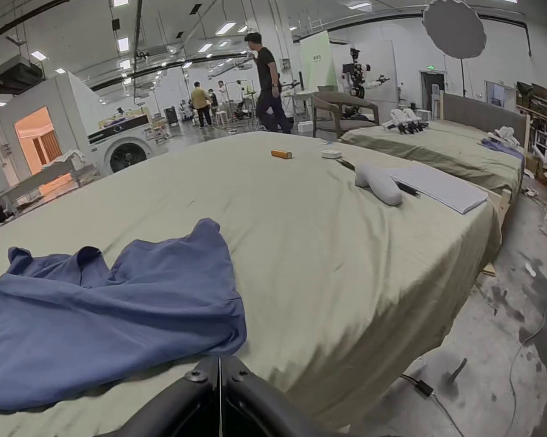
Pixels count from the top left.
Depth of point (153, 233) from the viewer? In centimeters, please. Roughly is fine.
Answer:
Roughly 38 cm from the viewpoint.
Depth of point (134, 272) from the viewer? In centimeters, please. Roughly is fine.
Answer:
Roughly 27 cm from the viewpoint.
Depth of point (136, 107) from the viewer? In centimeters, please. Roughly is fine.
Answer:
Roughly 662 cm from the viewpoint.
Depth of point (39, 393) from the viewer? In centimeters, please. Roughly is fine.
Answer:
Roughly 11 cm from the viewpoint.
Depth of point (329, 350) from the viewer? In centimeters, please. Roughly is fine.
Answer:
Roughly 18 cm from the viewpoint.
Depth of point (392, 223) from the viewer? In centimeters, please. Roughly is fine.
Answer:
Roughly 33 cm from the viewpoint.
